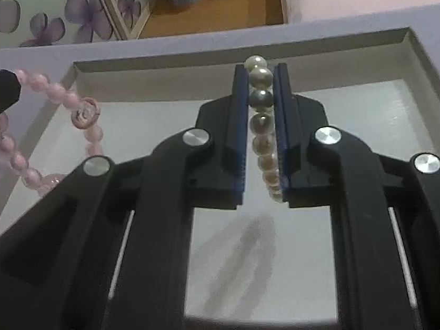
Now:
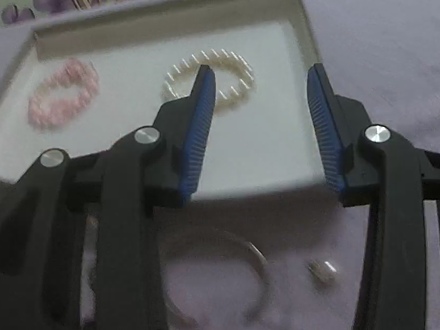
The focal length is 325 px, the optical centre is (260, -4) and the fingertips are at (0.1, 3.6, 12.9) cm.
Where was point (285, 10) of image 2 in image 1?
[396, 65]
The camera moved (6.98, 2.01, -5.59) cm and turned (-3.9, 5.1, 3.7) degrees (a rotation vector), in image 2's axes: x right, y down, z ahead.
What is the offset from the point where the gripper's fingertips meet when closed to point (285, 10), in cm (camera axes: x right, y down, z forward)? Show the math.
Same point in image 1: (396, 65)
Lens distortion: too large to triangulate
Depth by eye: about 31.7 cm
Right of the camera = (x - centre x) * depth / focal length = (285 - 260) * 31.7 / 325 = 2.4 cm
Down from the camera = (y - centre y) * depth / focal length = (10 - (-4)) * 31.7 / 325 = 1.4 cm
Offset = (right, down, depth) - fingertips = (2.4, 1.4, 31.7) - (0.1, 3.6, 12.9) = (2.3, -2.2, 18.8) cm
Between the fingers? no
